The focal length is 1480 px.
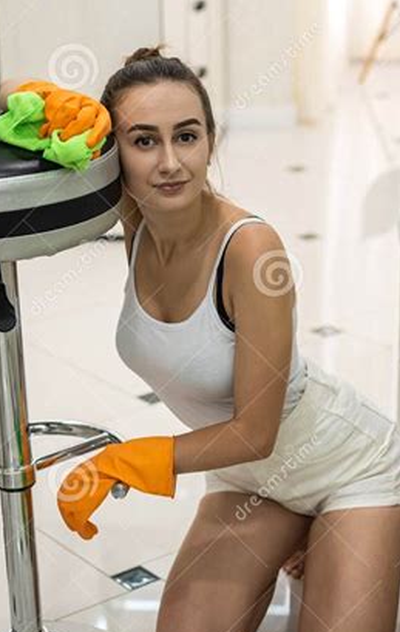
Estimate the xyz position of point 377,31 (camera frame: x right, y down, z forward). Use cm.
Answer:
(83, -133, 703)

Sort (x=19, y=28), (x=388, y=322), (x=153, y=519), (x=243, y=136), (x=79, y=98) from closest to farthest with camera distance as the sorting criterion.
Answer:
1. (x=79, y=98)
2. (x=153, y=519)
3. (x=388, y=322)
4. (x=19, y=28)
5. (x=243, y=136)

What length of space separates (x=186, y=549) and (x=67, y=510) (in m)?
0.42

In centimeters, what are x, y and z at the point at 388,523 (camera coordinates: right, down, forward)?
(30, 33, 235)

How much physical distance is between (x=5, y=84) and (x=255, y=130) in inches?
150

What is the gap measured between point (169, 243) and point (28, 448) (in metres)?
0.38

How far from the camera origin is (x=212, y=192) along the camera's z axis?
2297 mm

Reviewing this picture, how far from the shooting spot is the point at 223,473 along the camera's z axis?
8.17 feet

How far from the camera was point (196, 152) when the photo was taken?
2.11m

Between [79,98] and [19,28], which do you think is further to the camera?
[19,28]

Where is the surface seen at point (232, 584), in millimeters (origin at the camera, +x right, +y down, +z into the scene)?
(53, 438, 2400)

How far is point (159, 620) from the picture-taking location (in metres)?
2.40

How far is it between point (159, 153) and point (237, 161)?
11.5ft

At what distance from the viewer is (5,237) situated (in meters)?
1.90

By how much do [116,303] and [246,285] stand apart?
207 centimetres

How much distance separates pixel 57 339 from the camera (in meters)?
3.89

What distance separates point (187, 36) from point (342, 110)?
1.23 metres

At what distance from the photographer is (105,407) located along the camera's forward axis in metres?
3.44

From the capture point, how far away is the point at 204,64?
558 centimetres

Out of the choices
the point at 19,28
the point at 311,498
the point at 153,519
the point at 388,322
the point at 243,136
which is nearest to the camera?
the point at 311,498

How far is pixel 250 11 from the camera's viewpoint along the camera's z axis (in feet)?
19.5

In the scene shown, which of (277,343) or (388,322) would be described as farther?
(388,322)

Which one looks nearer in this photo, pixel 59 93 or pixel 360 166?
pixel 59 93
